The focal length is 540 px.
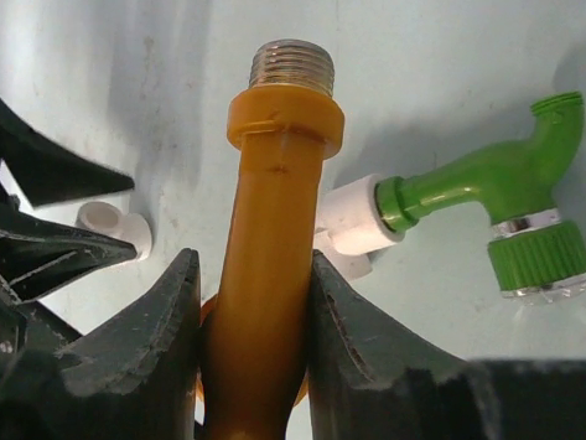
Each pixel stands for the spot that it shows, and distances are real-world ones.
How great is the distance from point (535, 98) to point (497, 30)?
1.49 inches

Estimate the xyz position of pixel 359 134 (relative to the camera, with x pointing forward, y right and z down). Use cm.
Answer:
(30.3, 3.7, -4.9)

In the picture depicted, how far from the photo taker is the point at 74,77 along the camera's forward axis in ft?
1.49

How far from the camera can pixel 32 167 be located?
354mm

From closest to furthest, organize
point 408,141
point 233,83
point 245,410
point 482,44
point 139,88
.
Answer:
point 245,410
point 482,44
point 408,141
point 233,83
point 139,88

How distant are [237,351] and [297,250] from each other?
24 mm

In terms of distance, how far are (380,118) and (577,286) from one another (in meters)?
0.13

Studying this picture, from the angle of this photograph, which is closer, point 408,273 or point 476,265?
point 476,265

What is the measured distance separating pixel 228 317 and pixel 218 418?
0.064 ft

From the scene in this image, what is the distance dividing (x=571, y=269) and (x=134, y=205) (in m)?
0.32

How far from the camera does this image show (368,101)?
298mm

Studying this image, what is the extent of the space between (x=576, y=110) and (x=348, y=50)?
0.13m

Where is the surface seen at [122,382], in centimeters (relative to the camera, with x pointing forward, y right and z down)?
(6.2, -2.0, 1.9)

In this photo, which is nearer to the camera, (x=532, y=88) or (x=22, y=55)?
(x=532, y=88)

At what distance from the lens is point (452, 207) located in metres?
0.28

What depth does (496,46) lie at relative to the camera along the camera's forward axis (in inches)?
10.15

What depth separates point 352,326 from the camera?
91 mm

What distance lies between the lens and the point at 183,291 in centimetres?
10.7

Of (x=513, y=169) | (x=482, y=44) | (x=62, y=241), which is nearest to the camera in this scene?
(x=513, y=169)

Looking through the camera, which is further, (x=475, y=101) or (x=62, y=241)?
(x=62, y=241)

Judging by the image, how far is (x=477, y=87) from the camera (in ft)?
0.87

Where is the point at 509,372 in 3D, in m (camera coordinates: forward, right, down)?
(0.034, 0.013, 0.009)

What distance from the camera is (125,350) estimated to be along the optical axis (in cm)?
8.0
